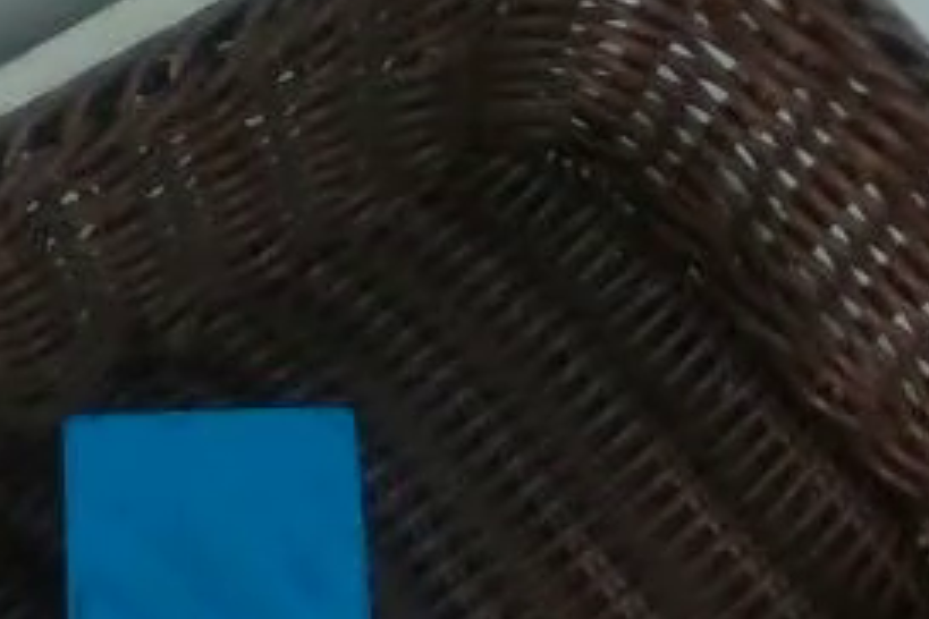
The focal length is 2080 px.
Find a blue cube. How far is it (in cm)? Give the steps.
Pixel: (216, 525)
Edge pixels: (70, 588), (366, 582)
Span in the image = √((366 - 70)² + (588 - 582)²) = 296 px
Actual span ≈ 4.8 cm
Distance from the camera = focal length · actual span / span in the image = 2080 · 4.8 / 296 = 33.7 cm
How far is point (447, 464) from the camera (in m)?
0.405
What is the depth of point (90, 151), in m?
0.367
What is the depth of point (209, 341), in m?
0.414
